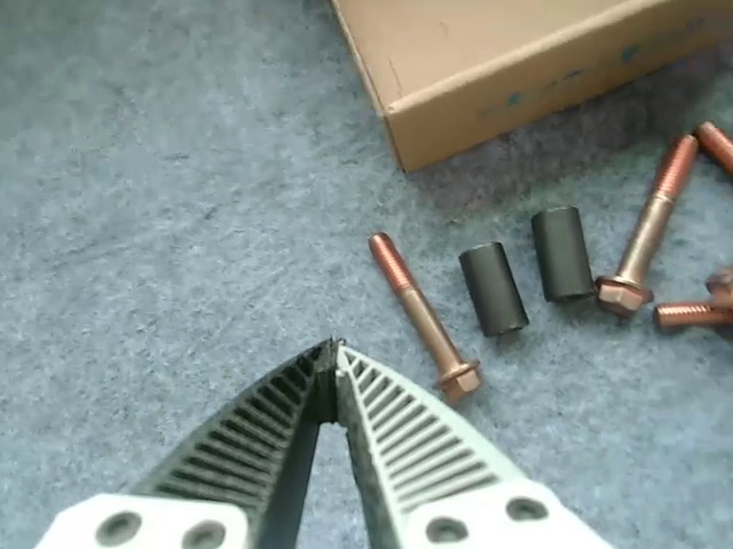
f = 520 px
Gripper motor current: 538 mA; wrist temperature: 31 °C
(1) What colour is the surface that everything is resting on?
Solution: The surface is a mottled blue-grey.
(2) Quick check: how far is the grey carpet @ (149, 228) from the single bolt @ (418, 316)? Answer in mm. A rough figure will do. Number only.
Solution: 138
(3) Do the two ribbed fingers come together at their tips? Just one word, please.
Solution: Yes
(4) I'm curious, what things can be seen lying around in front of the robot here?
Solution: Copper-coloured bolts, two dark cylinders, a cardboard box
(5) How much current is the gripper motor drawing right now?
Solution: 538 mA
